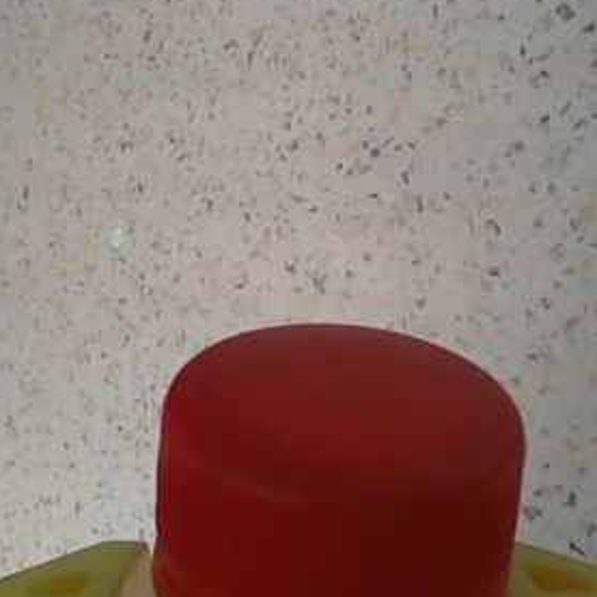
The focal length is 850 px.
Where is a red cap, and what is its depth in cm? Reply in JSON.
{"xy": [341, 460], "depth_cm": 6.0}
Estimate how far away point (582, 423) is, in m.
0.181
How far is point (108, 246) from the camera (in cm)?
29.7
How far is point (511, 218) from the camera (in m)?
0.197
